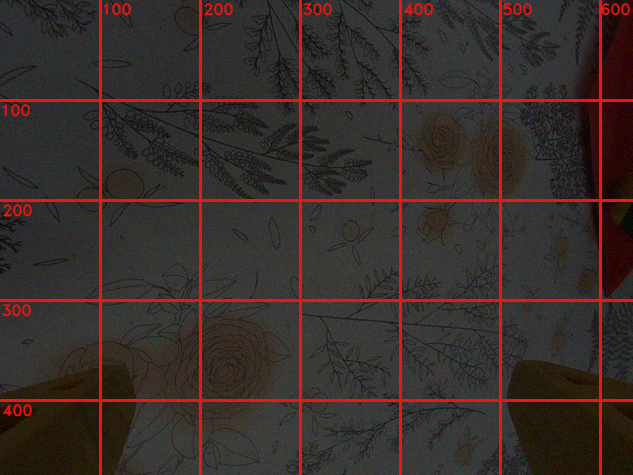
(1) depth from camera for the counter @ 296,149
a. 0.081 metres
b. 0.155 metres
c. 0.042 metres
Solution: b.
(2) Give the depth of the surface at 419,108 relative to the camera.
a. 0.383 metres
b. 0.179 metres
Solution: b.
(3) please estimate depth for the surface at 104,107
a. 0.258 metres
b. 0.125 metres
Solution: b.
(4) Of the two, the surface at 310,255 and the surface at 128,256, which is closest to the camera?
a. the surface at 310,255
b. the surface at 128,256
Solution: b.
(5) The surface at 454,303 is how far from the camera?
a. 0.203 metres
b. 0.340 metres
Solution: a.
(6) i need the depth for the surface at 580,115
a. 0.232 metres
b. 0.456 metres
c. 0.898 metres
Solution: a.
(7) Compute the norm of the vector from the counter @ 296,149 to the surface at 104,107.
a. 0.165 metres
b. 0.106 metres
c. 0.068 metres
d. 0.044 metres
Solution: c.
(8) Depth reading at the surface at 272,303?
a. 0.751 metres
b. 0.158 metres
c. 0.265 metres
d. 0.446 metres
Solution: b.
